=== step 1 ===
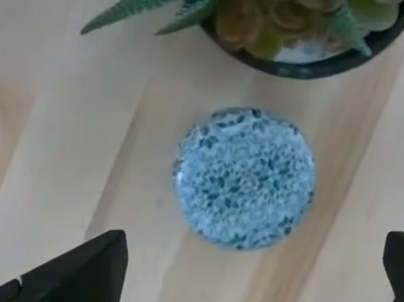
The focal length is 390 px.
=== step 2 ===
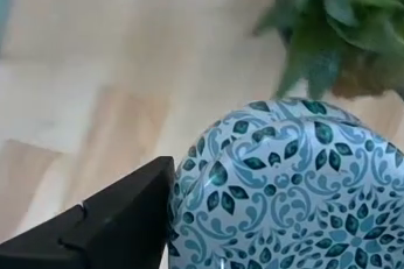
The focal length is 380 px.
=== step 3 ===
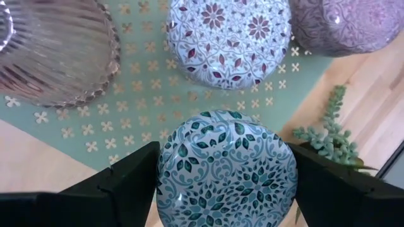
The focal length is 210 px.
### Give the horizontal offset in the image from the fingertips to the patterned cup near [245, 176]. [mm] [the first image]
Left by 1 millimeter

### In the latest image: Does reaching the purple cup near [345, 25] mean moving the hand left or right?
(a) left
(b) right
b

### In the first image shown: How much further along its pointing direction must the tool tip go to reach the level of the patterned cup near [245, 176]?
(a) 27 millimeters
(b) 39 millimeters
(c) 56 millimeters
c

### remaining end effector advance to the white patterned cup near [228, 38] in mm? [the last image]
6 millimeters

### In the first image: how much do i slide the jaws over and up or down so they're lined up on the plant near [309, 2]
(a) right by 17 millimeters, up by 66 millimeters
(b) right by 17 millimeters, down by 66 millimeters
a

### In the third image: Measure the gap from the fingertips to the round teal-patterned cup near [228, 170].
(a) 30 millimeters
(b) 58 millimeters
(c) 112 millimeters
a

